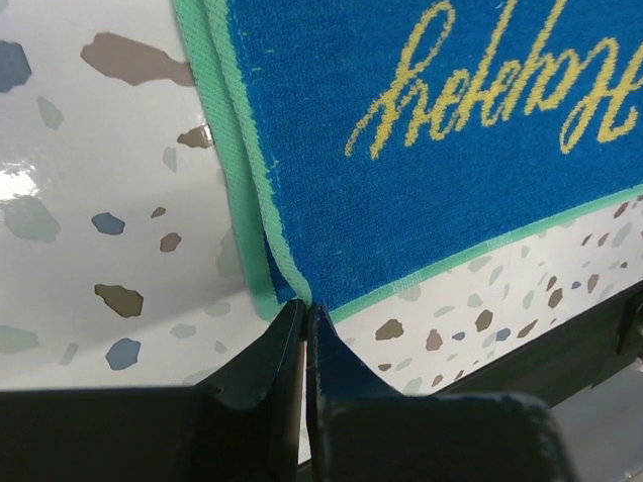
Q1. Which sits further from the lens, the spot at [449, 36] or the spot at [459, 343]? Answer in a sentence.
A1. When the spot at [459, 343] and the spot at [449, 36] are compared by camera distance, the farther is the spot at [459, 343].

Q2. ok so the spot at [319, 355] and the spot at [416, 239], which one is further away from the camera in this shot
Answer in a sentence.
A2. From the camera's viewpoint, the farther of the spot at [319, 355] and the spot at [416, 239] is the spot at [416, 239].

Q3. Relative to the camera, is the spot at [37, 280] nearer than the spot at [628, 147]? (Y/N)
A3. Y

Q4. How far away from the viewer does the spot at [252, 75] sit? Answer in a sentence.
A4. The image puts the spot at [252, 75] at a depth of 0.124 metres.

